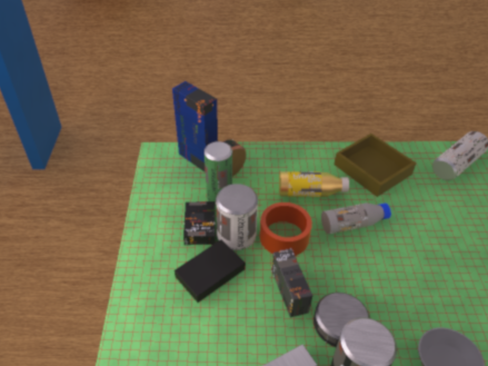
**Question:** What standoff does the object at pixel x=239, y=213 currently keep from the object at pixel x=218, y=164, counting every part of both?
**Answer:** 4.3 cm

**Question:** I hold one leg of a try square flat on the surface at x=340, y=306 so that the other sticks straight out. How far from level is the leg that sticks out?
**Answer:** 90 deg

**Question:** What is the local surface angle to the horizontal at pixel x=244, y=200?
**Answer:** 0 deg

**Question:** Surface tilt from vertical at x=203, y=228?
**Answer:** 90 deg

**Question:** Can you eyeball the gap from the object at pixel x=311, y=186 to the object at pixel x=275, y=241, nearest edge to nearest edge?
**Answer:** 4.6 cm

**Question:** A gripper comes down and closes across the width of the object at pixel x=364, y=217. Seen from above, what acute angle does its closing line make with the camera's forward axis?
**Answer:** 16 deg

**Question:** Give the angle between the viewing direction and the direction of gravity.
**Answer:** 44 deg

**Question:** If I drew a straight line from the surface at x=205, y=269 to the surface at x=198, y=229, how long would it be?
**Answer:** 8.8 cm

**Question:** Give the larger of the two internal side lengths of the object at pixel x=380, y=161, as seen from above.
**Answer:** 10.8 cm

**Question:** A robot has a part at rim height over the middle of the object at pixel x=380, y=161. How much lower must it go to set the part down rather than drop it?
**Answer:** 2.9 cm

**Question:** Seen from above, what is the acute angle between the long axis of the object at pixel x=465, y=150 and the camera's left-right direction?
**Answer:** 43 deg

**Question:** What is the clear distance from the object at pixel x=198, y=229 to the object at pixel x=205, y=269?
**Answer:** 1.0 cm

